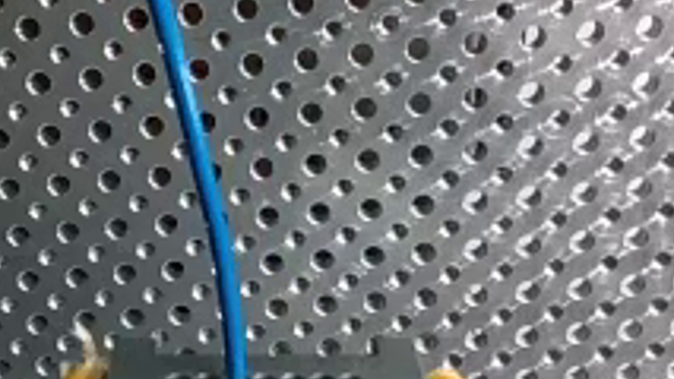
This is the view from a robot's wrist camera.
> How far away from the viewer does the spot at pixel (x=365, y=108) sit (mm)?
about 363mm
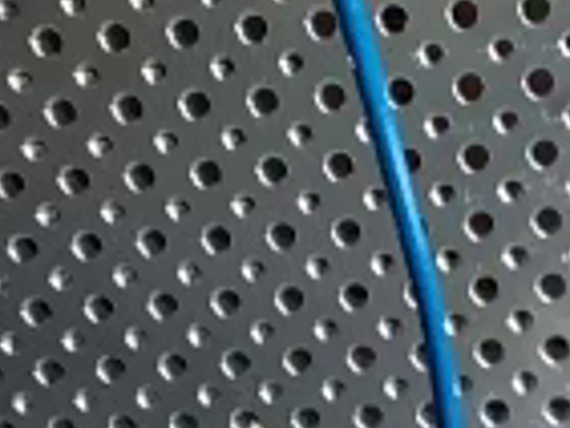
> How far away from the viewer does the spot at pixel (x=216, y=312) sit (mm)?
about 382mm
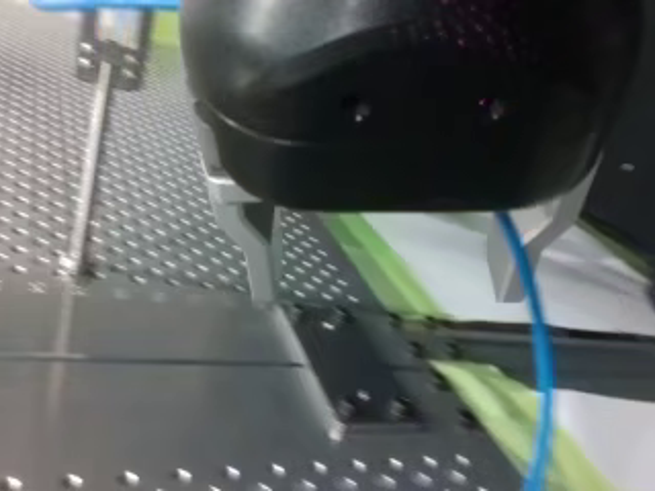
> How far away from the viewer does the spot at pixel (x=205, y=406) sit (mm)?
about 281mm
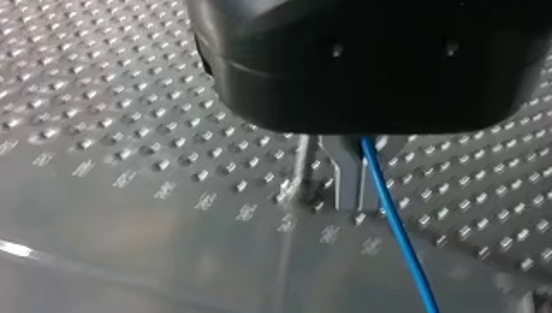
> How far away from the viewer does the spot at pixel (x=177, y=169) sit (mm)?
about 263mm
